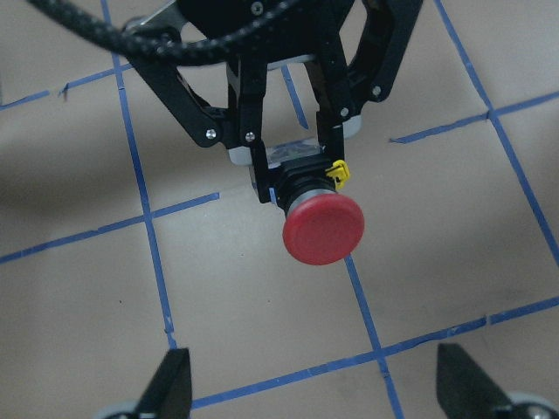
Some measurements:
1. which of the surface at (242, 93) and the surface at (99, 326) does the camera see from farther away
the surface at (99, 326)
2. ok so the surface at (31, 175) and the surface at (497, 234), which one is further away from the camera in this shot
the surface at (31, 175)
3. How far away from the viewer does the surface at (535, 216) sit? Roughly is fine.
0.49 metres
4. What's the depth of the surface at (174, 283) in this frame? Roughly is fine.
0.52 metres
5. Depth estimate for the surface at (526, 119), please. Roughly is fine.
0.52 metres
6. Please compute the straight-line distance between the surface at (535, 216) and the surface at (31, 175). Roughly is fine.
0.68 metres
